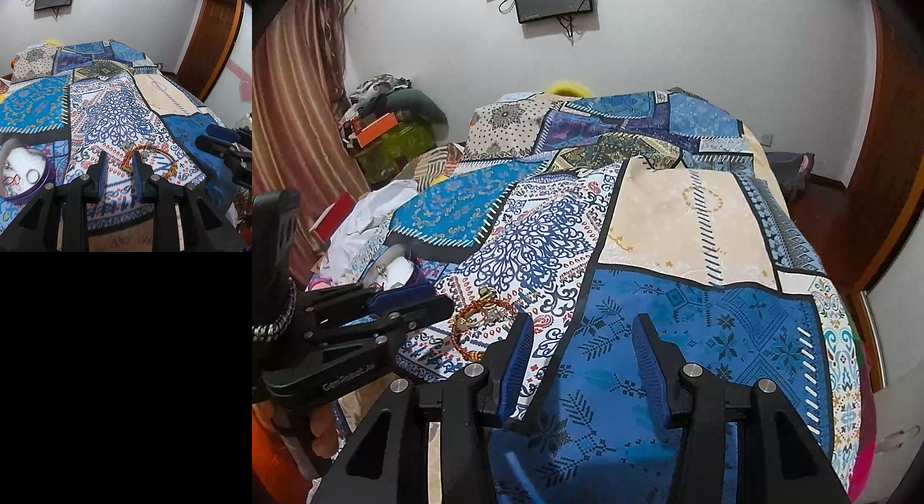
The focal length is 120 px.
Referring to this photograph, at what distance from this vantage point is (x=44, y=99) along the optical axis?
221 mm

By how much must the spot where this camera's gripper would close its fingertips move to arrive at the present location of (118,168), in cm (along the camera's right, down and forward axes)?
(-0.3, 1.6, 0.4)

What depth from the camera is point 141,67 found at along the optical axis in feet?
1.803

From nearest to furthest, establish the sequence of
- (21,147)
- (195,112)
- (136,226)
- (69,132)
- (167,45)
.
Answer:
(136,226)
(21,147)
(69,132)
(195,112)
(167,45)

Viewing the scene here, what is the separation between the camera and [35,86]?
25.9cm

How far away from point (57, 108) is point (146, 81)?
0.854 feet

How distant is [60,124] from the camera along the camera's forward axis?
201 millimetres

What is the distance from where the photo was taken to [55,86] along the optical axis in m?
0.273

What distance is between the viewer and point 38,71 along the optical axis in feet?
1.206

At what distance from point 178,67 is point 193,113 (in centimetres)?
214.4

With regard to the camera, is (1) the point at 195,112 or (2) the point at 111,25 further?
(2) the point at 111,25

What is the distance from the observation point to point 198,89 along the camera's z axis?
1563mm

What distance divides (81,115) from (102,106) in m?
0.051

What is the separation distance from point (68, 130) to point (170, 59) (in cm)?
219.3

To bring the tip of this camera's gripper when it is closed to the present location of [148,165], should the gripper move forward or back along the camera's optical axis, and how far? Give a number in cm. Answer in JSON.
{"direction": "back", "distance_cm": 3.4}

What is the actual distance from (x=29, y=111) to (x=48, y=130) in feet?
0.270

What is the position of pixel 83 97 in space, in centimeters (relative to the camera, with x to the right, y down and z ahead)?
(-9.8, -6.5, 25.6)

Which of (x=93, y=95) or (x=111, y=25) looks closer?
(x=93, y=95)

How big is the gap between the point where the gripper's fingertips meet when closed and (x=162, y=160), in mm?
58

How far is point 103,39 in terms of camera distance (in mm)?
1147

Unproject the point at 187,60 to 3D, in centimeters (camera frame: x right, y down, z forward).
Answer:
(108.3, -113.7, 164.7)

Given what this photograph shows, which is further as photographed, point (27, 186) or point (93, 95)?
point (93, 95)

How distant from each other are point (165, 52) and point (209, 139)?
204.6 centimetres

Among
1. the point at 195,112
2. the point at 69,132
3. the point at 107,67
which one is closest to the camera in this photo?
the point at 69,132

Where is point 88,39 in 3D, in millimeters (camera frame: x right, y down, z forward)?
(-423, -1020, 1069)

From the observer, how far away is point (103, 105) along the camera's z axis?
0.204 metres

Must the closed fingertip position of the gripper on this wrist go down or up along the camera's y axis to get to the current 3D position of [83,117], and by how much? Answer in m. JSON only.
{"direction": "up", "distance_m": 0.050}
